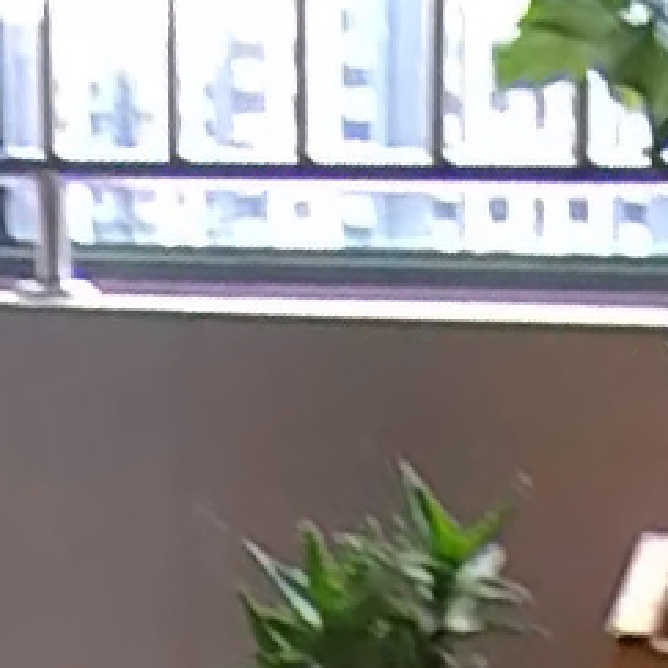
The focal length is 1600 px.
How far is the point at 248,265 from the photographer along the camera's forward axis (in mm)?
1482

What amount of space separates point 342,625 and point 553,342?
1.107 ft

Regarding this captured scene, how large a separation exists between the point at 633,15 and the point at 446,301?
1.414 feet

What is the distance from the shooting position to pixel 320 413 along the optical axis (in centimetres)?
135.7

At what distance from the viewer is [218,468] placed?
1.420 metres

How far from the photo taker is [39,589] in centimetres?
152.0

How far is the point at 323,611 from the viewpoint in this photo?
3.250 ft

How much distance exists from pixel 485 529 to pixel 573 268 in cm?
41.1

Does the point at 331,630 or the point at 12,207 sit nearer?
the point at 331,630

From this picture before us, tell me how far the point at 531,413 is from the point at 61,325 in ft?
1.450

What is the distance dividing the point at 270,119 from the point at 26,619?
127.0 cm

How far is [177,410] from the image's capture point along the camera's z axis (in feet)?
4.595

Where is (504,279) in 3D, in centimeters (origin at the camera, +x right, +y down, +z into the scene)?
(15.0, -4.8, 140.9)

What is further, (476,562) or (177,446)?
(177,446)

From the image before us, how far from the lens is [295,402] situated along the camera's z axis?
4.452 feet

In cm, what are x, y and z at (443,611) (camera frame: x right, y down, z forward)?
(7.2, 18.2, 104.2)

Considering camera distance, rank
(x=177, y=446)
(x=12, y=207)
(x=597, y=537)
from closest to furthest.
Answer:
(x=597, y=537)
(x=177, y=446)
(x=12, y=207)

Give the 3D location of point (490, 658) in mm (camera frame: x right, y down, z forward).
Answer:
(107, 222, 1086)

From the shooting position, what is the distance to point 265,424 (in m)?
1.373

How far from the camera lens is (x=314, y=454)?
137.5 cm

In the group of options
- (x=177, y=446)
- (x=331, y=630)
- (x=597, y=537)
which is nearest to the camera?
(x=331, y=630)

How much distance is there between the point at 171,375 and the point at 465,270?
0.896ft
